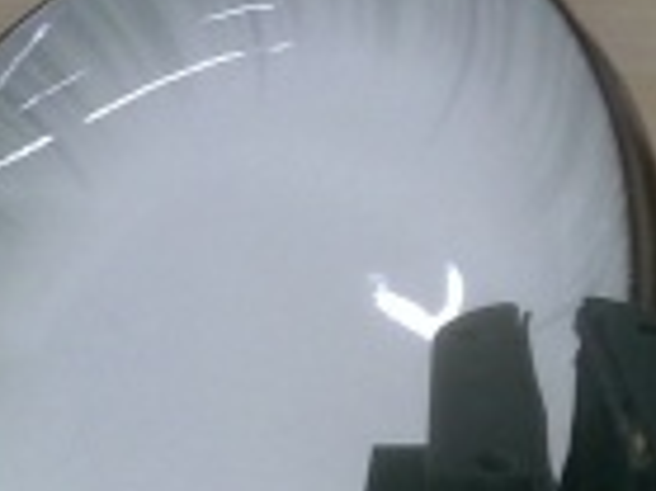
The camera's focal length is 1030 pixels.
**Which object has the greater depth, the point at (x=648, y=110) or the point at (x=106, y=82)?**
the point at (x=106, y=82)

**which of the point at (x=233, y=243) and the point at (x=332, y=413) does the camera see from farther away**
the point at (x=233, y=243)

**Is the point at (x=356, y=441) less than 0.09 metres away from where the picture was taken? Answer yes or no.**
no

